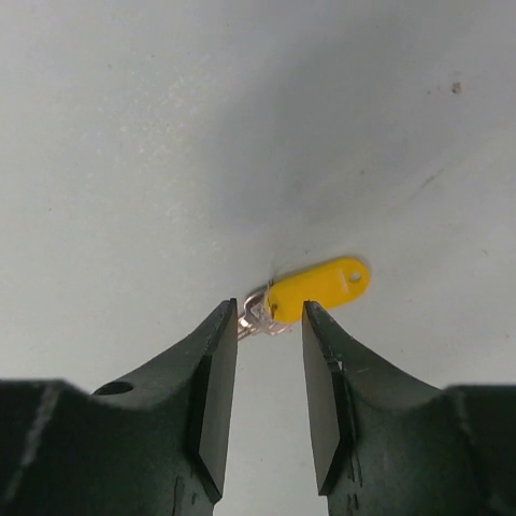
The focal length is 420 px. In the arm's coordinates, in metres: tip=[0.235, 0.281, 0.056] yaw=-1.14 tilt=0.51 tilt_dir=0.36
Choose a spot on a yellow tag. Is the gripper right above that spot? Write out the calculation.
Yellow tag: at (333, 284)
Where the gripper would land: (266, 263)
Gap right in the image ≈ 0.031 m
Gap up in the image ≈ -0.010 m
Image right, in the arm's axes = (cos(yaw), sin(yaw)) = (cos(-1.14), sin(-1.14)) = (0.418, -0.909)
Image up, in the arm's axes = (-sin(yaw), cos(yaw)) = (0.909, 0.418)
Move = gap right × image right + gap up × image up = 0.031 × (0.418, -0.909) + (-0.010) × (0.909, 0.418) = (0.004, -0.032) m
New position = tip + move = (0.235, 0.281) + (0.004, -0.032) = (0.239, 0.249) m
Length of the move = √(0.004² + (-0.032)²) = 0.032 m
Lined up (within 0.02 m)? 0.032 ≥ 0.02, so no
